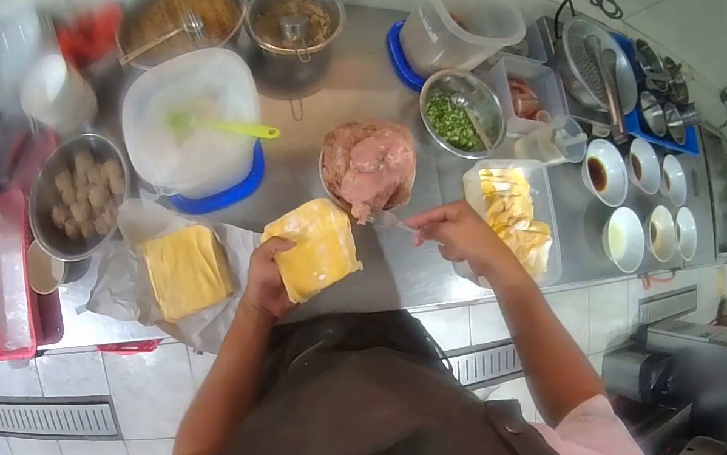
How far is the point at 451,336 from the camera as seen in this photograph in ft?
5.337

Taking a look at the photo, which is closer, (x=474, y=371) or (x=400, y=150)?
(x=400, y=150)

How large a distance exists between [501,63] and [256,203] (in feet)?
1.725

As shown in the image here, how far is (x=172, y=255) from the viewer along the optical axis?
52.6 cm

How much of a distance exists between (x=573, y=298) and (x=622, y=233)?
4.010 ft

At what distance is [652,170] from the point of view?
84.0cm

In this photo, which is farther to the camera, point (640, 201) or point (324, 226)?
point (640, 201)

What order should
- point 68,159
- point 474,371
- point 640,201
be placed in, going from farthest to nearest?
point 474,371, point 640,201, point 68,159

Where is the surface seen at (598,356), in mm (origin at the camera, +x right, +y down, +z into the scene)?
(1507, 777, 1935)

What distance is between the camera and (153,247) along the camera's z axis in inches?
20.57

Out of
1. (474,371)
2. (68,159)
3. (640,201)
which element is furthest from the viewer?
(474,371)

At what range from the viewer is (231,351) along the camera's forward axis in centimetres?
43.3

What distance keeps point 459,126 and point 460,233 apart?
31.4 cm

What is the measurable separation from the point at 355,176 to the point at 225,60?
239mm

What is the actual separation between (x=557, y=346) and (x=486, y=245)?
0.480 ft

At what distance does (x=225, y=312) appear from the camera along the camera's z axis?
1.821ft

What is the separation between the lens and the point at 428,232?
19.52 inches

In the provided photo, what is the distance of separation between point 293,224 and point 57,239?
43.2 centimetres

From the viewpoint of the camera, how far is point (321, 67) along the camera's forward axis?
2.352 feet

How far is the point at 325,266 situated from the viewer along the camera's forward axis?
0.535 m

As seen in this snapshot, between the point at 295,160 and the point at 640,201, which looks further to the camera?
the point at 640,201

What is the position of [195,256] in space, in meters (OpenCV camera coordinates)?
(-0.260, 0.037, 0.535)

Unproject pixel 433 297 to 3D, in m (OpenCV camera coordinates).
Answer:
(0.131, 0.130, 0.681)
